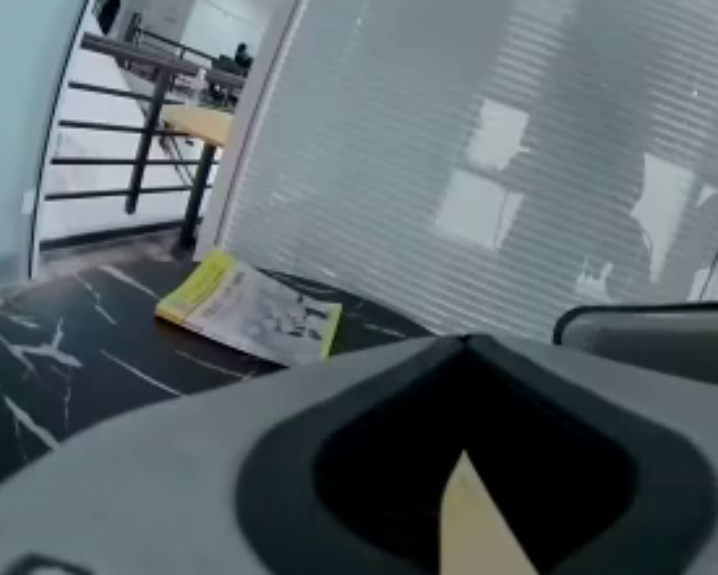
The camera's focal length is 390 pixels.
Input: Is point column 372, row 103 at a shallower depth than point column 181, row 168? Reply YES or NO.
Output: YES
Input: The yellow-edged magazine at pixel column 251, row 304 is how far from the camera? A rough figure will do.
Output: 70 centimetres
Input: From this vantage point, how far off is point column 635, row 92? A rough figure will do.
Output: 57 centimetres
Input: How distant is point column 633, row 296 from the yellow-edged magazine at pixel column 251, row 304? A rough figure will do.
Output: 72 centimetres
